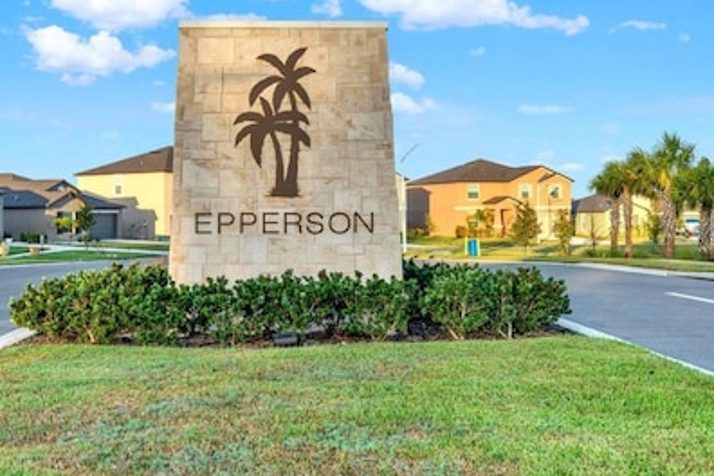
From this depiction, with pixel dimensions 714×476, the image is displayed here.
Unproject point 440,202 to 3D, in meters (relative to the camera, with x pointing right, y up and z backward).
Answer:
(7.70, 3.28, -78.26)

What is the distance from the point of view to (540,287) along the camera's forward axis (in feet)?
42.9

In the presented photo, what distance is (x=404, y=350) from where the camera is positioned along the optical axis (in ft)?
34.9

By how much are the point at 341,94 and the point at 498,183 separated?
61561 millimetres

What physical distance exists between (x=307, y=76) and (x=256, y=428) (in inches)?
358

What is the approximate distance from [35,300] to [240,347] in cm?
333

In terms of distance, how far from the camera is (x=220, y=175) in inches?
559

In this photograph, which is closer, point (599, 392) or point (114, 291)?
point (599, 392)

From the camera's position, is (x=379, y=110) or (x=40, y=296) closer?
(x=40, y=296)

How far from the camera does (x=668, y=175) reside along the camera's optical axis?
4823 centimetres

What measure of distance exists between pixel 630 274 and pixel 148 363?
79.2 ft

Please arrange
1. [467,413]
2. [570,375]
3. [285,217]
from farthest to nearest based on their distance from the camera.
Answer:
[285,217] → [570,375] → [467,413]

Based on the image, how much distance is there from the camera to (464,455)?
5865mm

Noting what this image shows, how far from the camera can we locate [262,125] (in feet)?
46.9

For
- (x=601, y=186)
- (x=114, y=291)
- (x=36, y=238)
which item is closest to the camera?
(x=114, y=291)

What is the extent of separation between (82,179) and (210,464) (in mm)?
74907

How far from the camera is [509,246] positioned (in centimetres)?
6314

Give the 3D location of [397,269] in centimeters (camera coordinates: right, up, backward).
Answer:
(68, -53, -1433)

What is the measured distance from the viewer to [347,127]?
47.5 ft

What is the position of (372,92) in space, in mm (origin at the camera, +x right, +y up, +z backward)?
(259, 2541, -14611)

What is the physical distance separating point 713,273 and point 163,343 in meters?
22.9

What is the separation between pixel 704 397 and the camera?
8.05m

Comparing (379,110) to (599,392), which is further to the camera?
(379,110)
